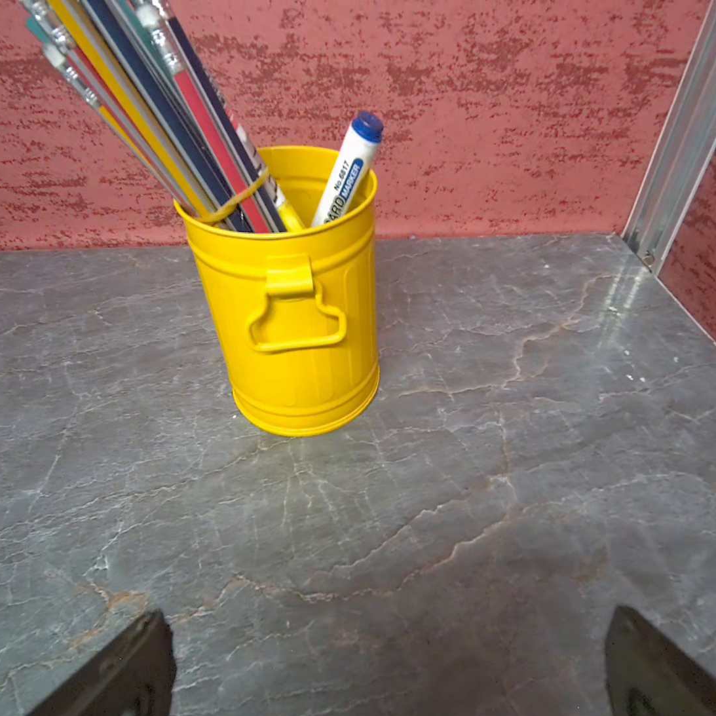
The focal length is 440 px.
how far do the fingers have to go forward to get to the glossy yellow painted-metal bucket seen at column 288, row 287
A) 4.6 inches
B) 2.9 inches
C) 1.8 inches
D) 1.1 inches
A

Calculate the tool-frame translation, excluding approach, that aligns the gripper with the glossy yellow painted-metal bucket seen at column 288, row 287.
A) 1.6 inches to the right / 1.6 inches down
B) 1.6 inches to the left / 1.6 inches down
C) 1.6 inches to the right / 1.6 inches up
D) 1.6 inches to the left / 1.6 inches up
D

